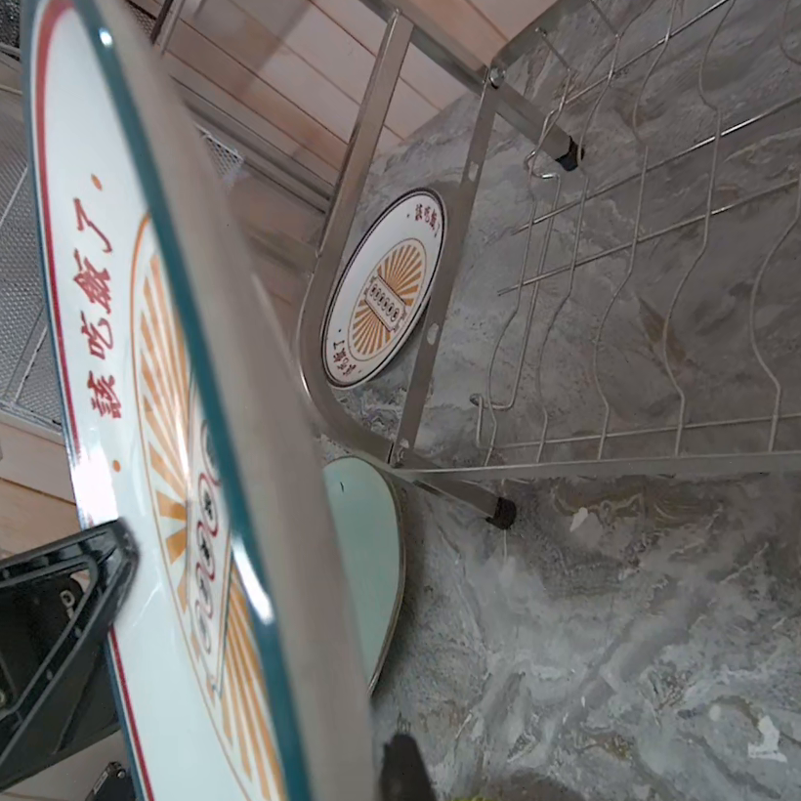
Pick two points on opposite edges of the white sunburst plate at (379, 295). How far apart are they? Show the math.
Actual size ≈ 17.8 cm
Edge pixels: (350, 386), (415, 190)
Apparent size = sqrt((415 - 350)^2 + (386 - 190)^2) = 206 px
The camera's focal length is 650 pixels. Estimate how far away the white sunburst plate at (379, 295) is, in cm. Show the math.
Distance from the camera = focal length * actual size / apparent size = 650 * 17.8 / 206 = 56.2 cm
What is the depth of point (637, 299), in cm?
34.6
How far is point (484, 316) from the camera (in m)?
0.458
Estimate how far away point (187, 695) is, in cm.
16.5
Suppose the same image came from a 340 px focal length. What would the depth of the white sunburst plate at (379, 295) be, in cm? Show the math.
Distance from the camera = focal length * actual size / apparent size = 340 * 17.8 / 206 = 29.4 cm
